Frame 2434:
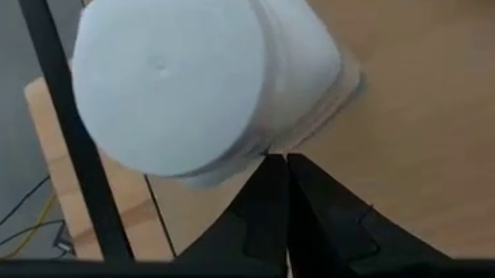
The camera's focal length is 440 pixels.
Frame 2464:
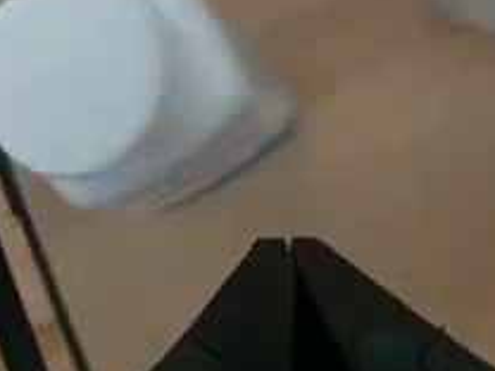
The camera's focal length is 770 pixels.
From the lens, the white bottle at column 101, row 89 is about 143 millimeters away.
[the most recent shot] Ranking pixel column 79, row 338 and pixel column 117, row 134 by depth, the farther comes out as pixel column 79, row 338.
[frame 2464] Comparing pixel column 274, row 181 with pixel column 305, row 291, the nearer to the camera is pixel column 305, row 291.
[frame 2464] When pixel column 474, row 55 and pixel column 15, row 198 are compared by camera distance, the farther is pixel column 15, row 198.
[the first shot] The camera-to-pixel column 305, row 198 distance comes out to 83 millimeters.
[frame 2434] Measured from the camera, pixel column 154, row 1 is 76 millimeters away.
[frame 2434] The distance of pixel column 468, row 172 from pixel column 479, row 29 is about 44 millimeters.
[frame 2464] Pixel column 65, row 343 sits 232 millimeters from the camera.
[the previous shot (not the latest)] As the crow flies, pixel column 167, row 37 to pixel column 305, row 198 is 39 millimeters.
